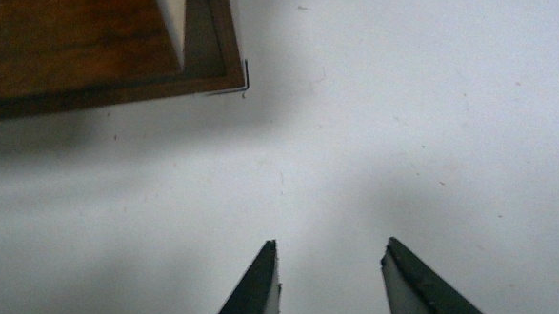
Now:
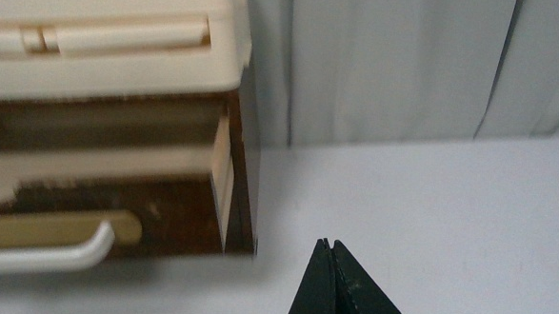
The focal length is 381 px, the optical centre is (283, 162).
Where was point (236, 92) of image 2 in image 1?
out of view
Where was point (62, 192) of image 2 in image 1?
out of view
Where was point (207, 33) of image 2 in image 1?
out of view
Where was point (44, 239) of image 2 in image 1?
out of view
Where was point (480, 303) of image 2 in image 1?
out of view
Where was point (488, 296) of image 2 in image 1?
out of view
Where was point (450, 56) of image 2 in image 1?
out of view
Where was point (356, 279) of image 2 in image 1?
on the gripper
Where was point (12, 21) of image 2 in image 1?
out of view
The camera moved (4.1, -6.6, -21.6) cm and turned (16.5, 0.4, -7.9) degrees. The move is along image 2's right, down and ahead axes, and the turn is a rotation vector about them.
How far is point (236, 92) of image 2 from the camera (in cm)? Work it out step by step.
Same point in image 1: out of view, so can't triangulate
Estimated depth ≈ 34.7 cm
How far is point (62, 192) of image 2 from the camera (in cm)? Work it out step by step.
Same point in image 1: out of view, so can't triangulate
Estimated depth ≈ 24.5 cm
